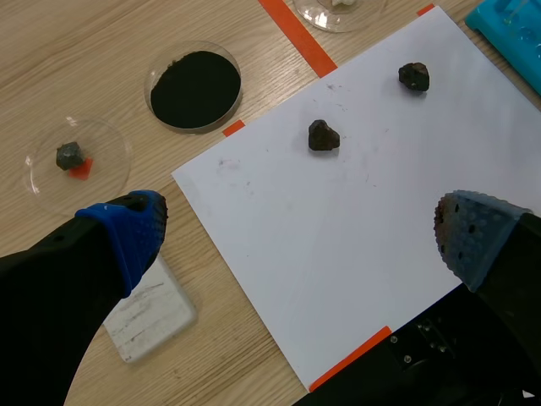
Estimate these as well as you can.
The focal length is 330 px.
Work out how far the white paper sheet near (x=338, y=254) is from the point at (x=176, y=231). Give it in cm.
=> about 13.5 centimetres
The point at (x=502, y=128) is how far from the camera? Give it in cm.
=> about 28.7 centimetres
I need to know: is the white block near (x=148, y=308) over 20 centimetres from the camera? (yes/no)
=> yes
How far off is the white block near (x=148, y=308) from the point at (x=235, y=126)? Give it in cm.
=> about 16.8 centimetres
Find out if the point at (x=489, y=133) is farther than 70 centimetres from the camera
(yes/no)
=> no
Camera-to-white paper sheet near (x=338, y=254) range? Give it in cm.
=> about 26.9 centimetres
